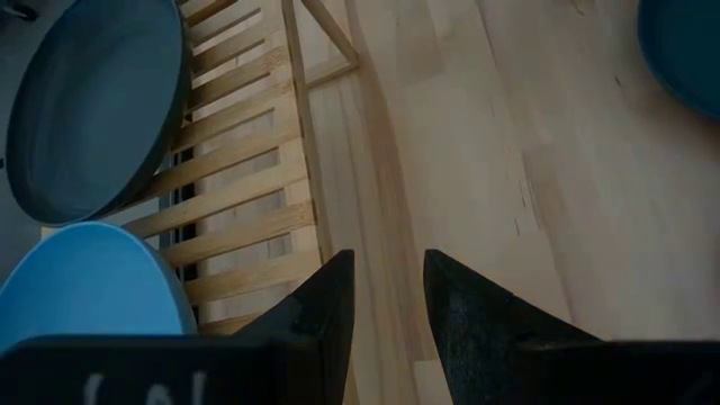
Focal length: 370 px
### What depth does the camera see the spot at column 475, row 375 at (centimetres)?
Approx. 7.3 centimetres

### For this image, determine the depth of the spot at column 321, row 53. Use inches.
Approx. 16.8 inches

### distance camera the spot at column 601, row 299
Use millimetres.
Approx. 279 millimetres

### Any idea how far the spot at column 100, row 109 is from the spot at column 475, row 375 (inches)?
Approx. 13.0 inches

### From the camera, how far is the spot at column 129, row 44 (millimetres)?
Approx. 278 millimetres

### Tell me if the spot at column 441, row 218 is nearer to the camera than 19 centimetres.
No

